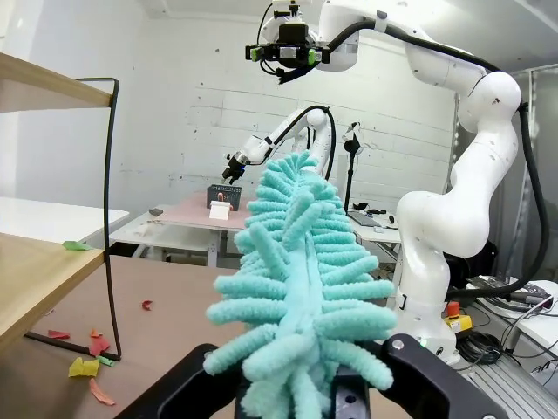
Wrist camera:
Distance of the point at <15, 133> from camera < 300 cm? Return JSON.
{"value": true}
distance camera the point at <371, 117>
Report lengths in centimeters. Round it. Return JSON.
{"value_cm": 335}
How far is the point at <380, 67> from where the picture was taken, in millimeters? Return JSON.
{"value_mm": 3236}
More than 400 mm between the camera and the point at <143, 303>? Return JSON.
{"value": true}
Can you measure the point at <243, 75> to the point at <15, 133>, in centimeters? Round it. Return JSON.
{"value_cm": 233}
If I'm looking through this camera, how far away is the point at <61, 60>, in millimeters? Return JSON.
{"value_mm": 1498}
